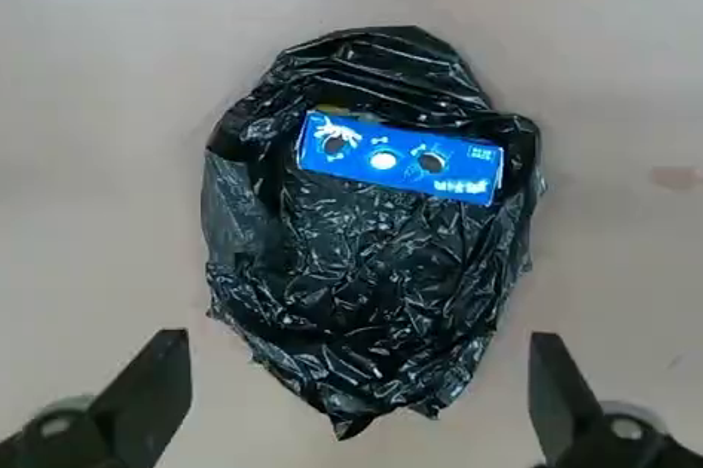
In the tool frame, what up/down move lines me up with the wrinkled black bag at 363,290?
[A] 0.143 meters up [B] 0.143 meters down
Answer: [B]
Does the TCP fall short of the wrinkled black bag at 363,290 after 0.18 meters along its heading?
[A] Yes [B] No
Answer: [A]
